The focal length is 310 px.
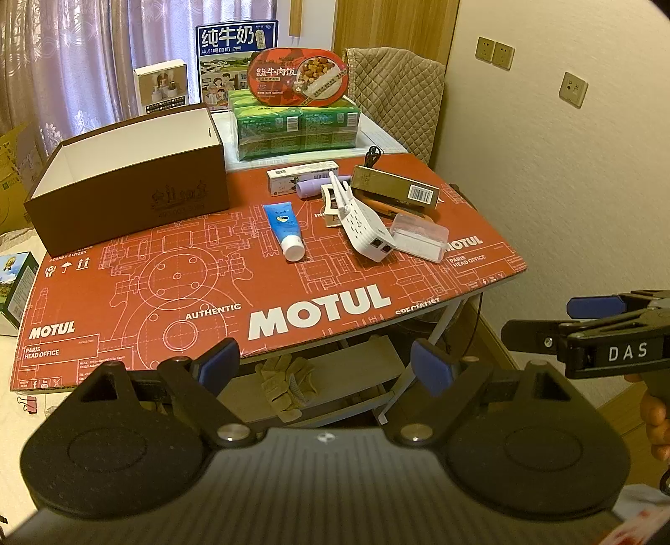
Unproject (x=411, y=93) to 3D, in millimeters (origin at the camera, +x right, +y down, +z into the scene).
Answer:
(310, -630, 988)

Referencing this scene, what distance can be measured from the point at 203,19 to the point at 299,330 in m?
1.69

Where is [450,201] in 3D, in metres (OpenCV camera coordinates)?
(0.241, -0.125, 0.562)

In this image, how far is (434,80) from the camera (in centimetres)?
97.6

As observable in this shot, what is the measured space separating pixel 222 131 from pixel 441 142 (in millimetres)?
910

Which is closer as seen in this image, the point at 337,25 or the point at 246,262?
the point at 246,262

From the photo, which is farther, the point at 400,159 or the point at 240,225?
the point at 400,159

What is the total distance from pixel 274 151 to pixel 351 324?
1.402 feet

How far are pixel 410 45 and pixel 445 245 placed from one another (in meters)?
0.91

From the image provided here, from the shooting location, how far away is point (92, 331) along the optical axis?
30.6cm

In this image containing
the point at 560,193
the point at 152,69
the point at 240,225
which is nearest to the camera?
the point at 240,225

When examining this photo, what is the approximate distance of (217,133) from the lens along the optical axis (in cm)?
45.0

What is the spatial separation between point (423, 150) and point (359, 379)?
919 mm

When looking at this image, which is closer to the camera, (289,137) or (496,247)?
(496,247)

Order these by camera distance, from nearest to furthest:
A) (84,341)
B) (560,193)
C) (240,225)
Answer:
(84,341), (240,225), (560,193)

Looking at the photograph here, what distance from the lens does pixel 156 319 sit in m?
0.33

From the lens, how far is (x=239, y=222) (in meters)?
0.47

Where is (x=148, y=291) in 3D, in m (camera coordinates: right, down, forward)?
(-0.232, 0.033, 0.361)

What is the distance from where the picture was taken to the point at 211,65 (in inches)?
27.44

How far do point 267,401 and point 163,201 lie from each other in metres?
0.48

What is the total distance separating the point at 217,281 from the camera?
1.261 ft

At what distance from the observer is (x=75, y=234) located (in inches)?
14.93

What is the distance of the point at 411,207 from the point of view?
499 millimetres
